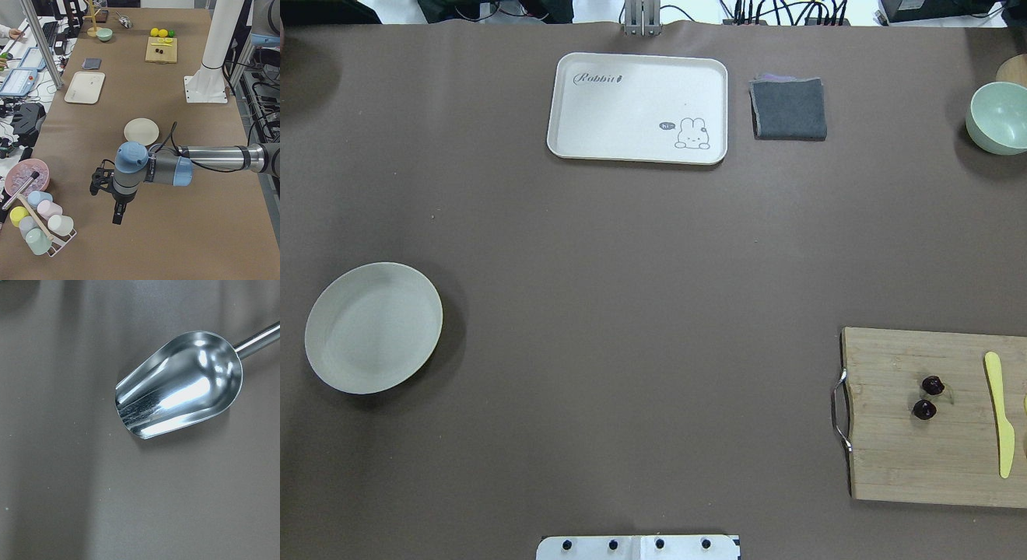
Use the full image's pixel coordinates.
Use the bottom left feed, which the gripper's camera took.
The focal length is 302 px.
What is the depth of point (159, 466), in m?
0.36
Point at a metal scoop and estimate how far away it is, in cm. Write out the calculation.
Pixel: (180, 387)
Edge pixels: (204, 331), (230, 405)
Apparent size = √((230 - 204)² + (405 - 331)²) = 78 px
Physical size ≈ 8.6 cm
Depth = focal length × physical size / apparent size = 302 × 8.6 / 78 = 33.3 cm
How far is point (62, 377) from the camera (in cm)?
36.1
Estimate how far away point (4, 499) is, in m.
0.34
